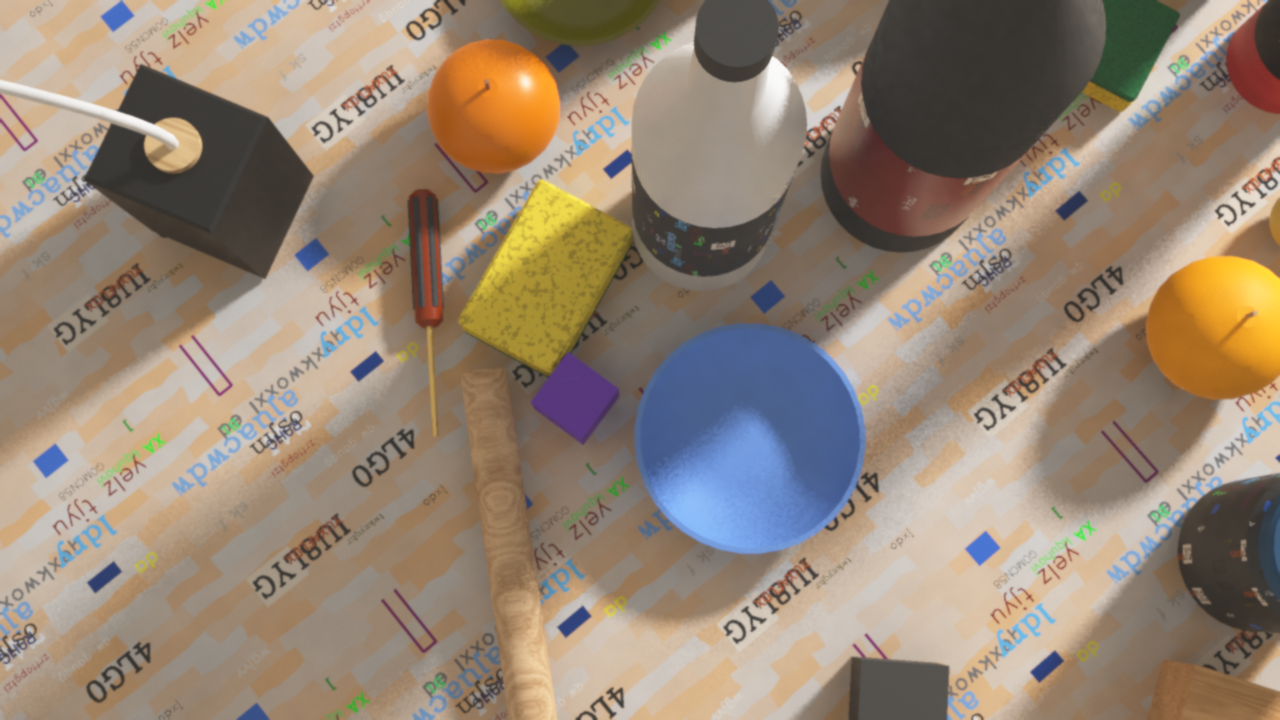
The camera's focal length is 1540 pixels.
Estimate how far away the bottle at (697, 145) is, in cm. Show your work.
True size ≈ 7.3 cm
Endpoints: (632, 145), (803, 145)
Apparent size = 803 - 632 = 171 px
Depth = focal length * true size / apparent size = 1540 * 7.3 / 171 = 65.7 cm
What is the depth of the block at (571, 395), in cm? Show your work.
True size ≈ 3.5 cm
Endpoints: (548, 378), (602, 418)
Apparent size = sqrt((602 - 548)^2 + (418 - 378)^2) = 67 px
Depth = focal length * true size / apparent size = 1540 * 3.5 / 67 = 80.4 cm
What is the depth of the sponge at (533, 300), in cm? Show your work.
True size ≈ 9.1 cm
Endpoints: (504, 353), (588, 204)
Apparent size = sqrt((588 - 504)^2 + (353 - 204)^2) = 171 px
Depth = focal length * true size / apparent size = 1540 * 9.1 / 171 = 82.0 cm
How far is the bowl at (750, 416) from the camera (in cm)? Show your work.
True size ≈ 12.0 cm
Endpoints: (750, 323), (750, 552)
Apparent size = 552 - 323 = 229 px
Depth = focal length * true size / apparent size = 1540 * 12.0 / 229 = 80.7 cm
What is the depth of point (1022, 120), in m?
0.61
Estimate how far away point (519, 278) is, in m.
0.81
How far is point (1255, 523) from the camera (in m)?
0.72
